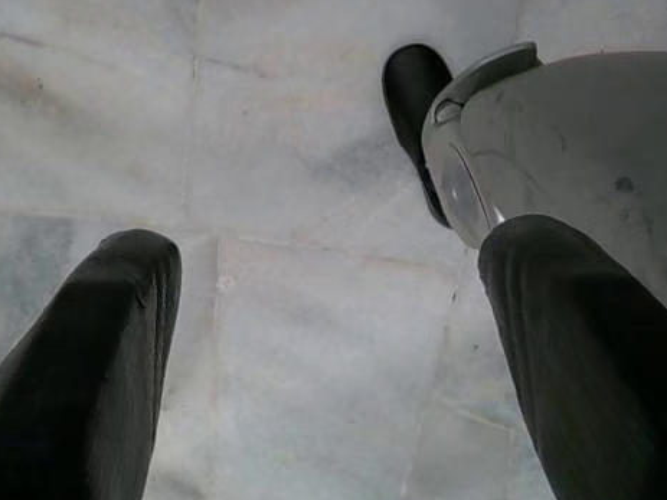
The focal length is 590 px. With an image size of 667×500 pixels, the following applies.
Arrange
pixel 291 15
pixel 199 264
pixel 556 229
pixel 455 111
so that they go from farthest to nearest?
pixel 199 264, pixel 291 15, pixel 455 111, pixel 556 229

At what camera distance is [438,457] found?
2.443 ft

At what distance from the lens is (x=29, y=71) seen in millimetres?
624

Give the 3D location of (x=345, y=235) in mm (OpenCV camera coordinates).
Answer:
(13, -16, 660)

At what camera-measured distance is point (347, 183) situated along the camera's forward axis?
641 millimetres

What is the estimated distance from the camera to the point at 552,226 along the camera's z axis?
0.095 m

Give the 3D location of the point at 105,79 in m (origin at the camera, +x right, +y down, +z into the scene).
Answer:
(-0.250, -0.187, 0.621)

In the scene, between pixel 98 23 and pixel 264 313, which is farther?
pixel 264 313

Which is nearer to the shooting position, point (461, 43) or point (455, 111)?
point (455, 111)

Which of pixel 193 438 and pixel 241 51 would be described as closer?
pixel 241 51

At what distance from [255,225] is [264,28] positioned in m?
0.215

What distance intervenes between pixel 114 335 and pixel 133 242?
0.024m

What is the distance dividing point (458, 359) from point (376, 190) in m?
0.222

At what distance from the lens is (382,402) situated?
0.726 metres

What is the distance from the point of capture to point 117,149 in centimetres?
64.5

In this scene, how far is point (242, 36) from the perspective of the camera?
59.7 cm

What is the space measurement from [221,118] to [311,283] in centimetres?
21.3

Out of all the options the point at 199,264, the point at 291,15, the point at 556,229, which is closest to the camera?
the point at 556,229

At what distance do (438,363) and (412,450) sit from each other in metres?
0.124

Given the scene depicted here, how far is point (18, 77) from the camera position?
0.627 m

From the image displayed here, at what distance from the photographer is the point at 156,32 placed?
1.973ft

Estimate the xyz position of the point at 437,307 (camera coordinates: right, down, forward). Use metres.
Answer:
(0.117, 0.065, 0.680)

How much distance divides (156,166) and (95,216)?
10.1 centimetres
